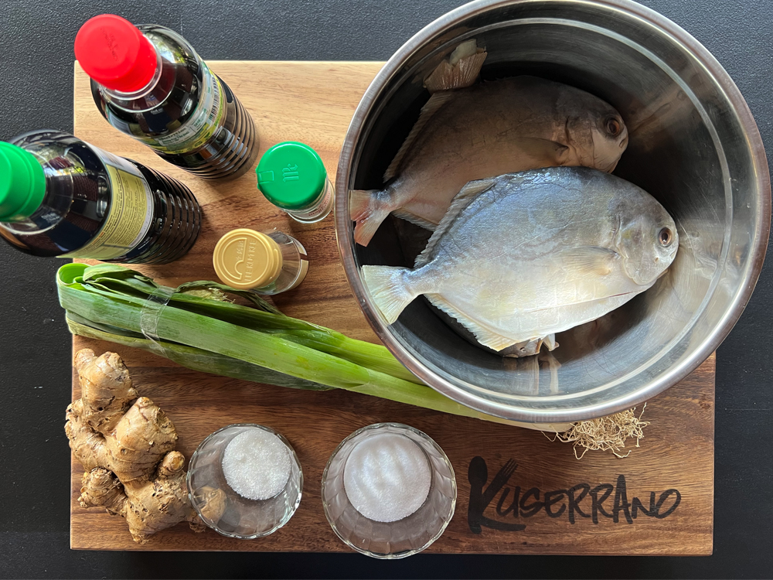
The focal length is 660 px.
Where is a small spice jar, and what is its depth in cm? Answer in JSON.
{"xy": [260, 261], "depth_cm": 40.9}
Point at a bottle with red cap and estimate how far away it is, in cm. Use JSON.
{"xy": [166, 97], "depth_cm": 35.3}
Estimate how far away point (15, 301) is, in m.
0.59
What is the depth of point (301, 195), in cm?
38.5
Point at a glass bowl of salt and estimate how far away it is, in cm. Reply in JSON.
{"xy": [388, 491], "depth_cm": 44.8}
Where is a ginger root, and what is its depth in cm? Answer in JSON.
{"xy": [126, 451], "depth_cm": 43.2}
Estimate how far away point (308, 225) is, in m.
0.45
